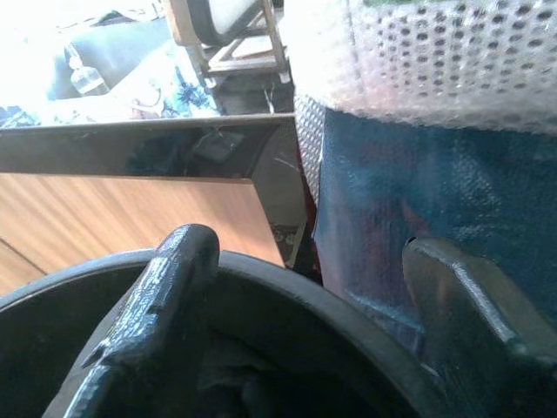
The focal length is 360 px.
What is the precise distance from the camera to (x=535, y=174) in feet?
0.610

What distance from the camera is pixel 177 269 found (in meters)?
0.072

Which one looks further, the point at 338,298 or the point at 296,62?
the point at 296,62

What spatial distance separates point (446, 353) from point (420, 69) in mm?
134

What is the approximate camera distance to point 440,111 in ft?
0.589

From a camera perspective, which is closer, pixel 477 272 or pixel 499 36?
pixel 477 272

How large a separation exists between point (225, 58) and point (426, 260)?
40.0cm

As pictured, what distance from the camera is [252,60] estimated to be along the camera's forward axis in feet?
1.311

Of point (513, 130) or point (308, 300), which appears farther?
point (513, 130)

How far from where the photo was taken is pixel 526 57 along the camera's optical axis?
0.144 metres

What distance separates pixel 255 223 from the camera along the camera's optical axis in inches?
20.40

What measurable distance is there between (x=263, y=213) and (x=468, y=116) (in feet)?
1.130

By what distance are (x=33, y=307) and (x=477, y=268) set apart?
0.608ft

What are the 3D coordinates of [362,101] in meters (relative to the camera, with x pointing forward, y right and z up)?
(0.199, 0.046, 0.061)

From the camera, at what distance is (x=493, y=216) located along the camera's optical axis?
0.215 m

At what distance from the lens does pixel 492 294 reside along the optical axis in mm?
66

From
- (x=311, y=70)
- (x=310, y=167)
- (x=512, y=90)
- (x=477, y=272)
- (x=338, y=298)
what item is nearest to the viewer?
(x=477, y=272)

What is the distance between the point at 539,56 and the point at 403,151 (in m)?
0.087

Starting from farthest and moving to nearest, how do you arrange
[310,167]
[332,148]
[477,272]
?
[310,167]
[332,148]
[477,272]

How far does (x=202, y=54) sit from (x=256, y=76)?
0.069 meters

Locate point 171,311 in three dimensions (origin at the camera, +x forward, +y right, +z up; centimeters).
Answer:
(6.4, -2.0, -1.9)

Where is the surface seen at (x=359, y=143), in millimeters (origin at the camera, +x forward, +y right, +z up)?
(240, 53, 44)

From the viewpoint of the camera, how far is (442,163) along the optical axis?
0.210 m
